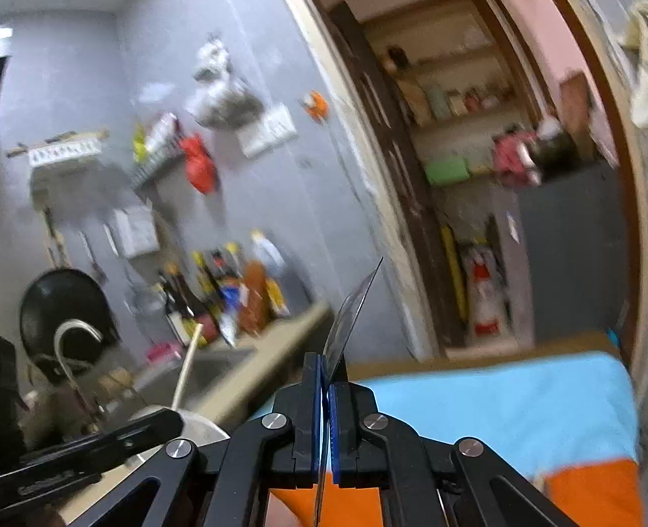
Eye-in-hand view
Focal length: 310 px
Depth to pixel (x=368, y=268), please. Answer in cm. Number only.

78.2

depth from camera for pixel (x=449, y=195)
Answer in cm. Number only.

178.0

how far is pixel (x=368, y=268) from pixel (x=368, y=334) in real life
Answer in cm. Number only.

19.7

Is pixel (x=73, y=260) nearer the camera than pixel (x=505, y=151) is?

Yes

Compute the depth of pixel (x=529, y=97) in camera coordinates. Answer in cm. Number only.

129.5

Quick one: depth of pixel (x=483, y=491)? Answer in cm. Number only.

4.7

